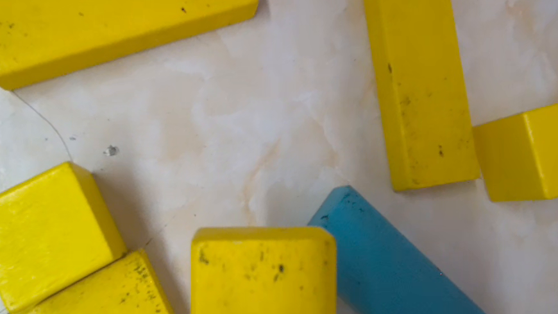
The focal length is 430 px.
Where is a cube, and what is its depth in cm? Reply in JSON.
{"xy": [45, 233], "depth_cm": 11.9}
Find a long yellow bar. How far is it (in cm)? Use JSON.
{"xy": [62, 16], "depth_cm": 13.8}
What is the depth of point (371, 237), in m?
0.151
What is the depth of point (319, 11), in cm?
17.1
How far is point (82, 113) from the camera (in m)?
0.152
